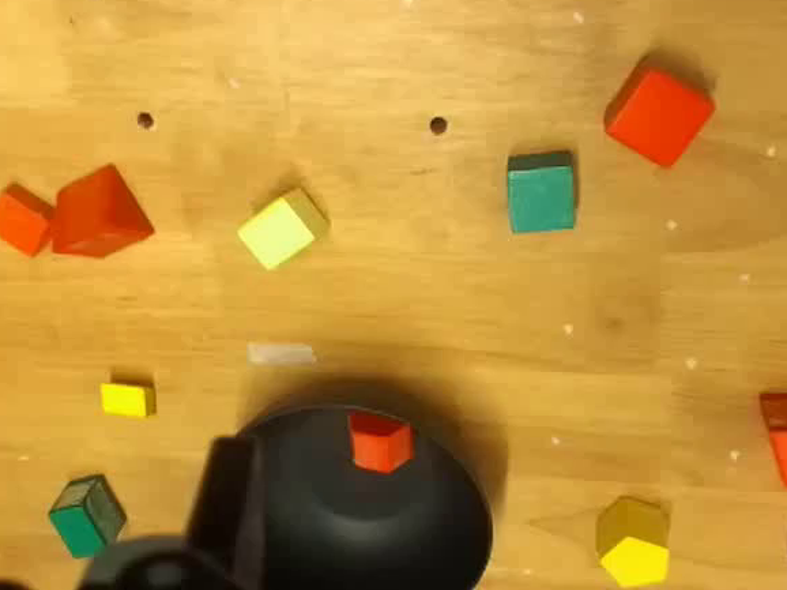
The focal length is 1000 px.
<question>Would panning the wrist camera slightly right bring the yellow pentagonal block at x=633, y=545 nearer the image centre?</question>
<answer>yes</answer>
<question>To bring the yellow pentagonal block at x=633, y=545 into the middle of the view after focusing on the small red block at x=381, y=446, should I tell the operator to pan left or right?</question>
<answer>right</answer>
